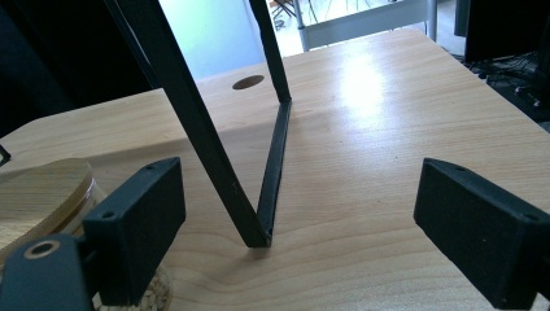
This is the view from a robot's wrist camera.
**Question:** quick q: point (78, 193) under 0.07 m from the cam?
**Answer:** no

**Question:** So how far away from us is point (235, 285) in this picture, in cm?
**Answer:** approx. 15.1 cm

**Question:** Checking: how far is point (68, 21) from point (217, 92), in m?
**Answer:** approx. 1.377 m

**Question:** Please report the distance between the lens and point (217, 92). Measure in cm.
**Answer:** approx. 42.1 cm

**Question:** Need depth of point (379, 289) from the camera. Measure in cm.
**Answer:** approx. 12.9 cm

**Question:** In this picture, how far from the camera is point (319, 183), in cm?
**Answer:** approx. 20.0 cm

